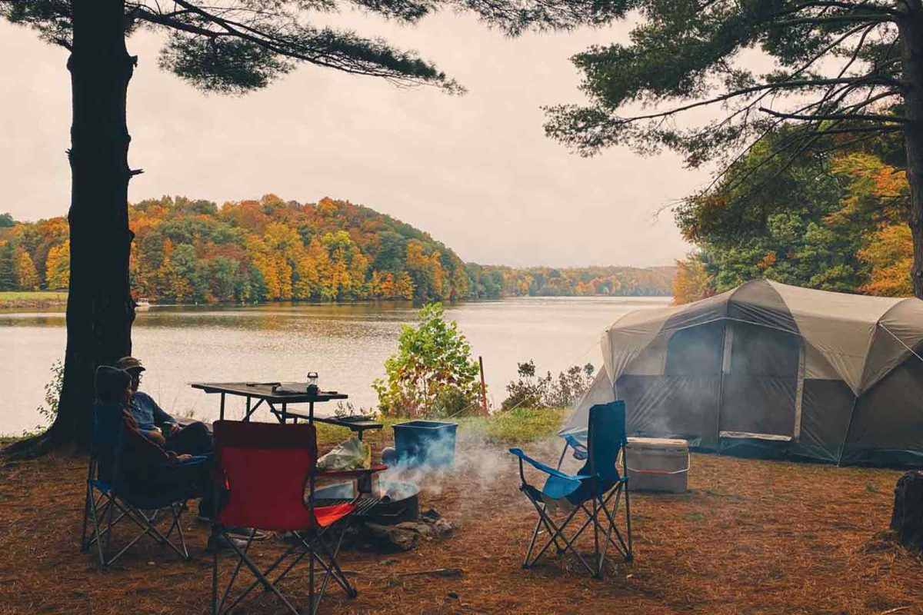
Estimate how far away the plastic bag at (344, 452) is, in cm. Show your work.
Edges: (316, 461), (371, 461)
True size ≈ 32.5 cm
Size in pixels = 371 − 316 = 55 px
Focal length ≈ 740 px
Depth = focal length × true size / size in pixels = 740 × 32.5 / 55 = 437.3 cm
